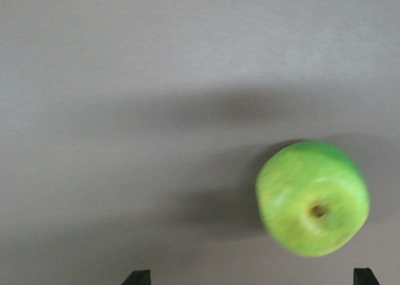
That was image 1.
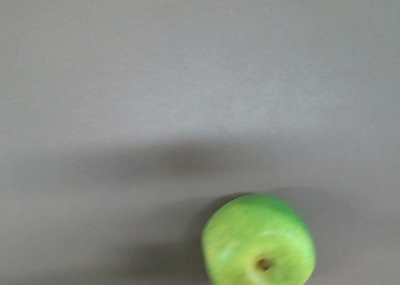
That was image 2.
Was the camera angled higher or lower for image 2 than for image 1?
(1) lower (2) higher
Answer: 2
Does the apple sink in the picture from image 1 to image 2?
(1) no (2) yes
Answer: 2
